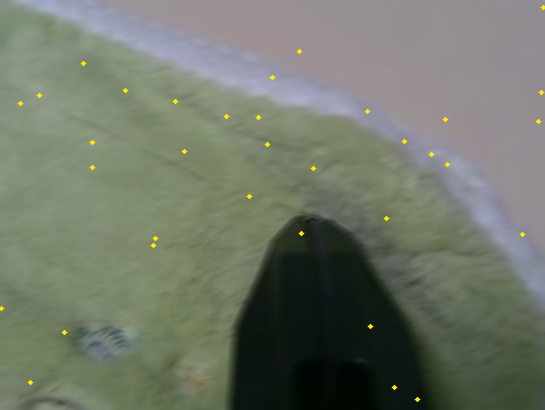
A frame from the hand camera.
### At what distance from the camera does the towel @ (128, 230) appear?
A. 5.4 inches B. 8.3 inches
A.

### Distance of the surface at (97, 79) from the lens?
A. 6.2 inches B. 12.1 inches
A.

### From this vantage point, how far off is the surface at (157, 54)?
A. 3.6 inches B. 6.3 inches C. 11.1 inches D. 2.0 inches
B.

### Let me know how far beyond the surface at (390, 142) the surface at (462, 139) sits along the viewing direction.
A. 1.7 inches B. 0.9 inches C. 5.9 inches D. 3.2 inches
A.

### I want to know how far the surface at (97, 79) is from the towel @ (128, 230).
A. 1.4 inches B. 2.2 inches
B.

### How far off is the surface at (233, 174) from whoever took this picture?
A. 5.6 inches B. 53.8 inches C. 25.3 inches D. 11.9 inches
A.

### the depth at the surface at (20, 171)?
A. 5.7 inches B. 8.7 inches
A.

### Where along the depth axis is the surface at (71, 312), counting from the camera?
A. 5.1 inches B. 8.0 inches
A.

